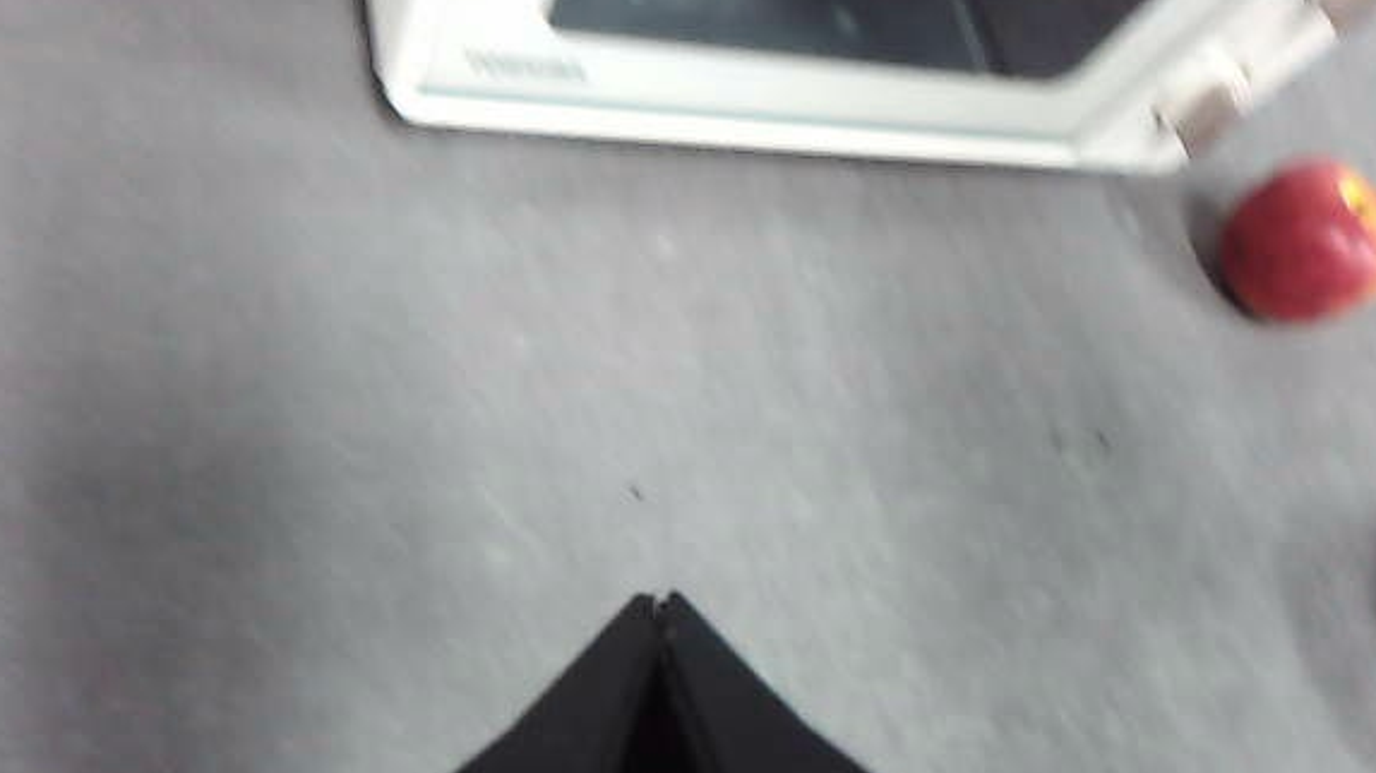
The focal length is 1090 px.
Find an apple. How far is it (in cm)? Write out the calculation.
Location: (1309, 243)
Edges: (1265, 180), (1350, 308)
Size in the image = √((1350 - 1265)² + (308 - 180)²) = 154 px
True size ≈ 7.0 cm
Depth = focal length × true size / size in the image = 1090 × 7.0 / 154 = 49.5 cm
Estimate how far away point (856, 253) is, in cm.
46.2
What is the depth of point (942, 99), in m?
0.438
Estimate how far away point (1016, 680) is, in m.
0.397
